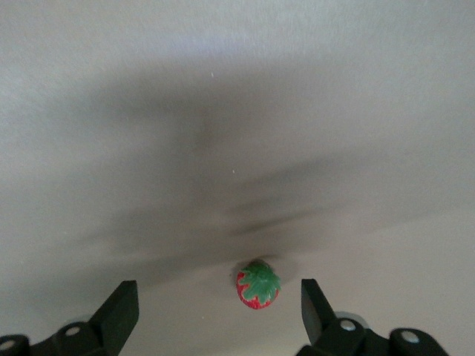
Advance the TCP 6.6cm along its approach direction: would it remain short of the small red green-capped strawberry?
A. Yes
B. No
B

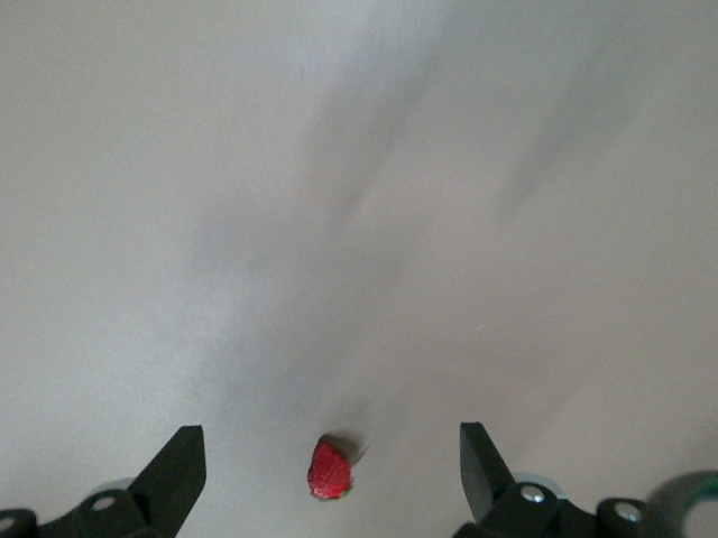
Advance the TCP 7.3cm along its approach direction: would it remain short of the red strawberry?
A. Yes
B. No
A

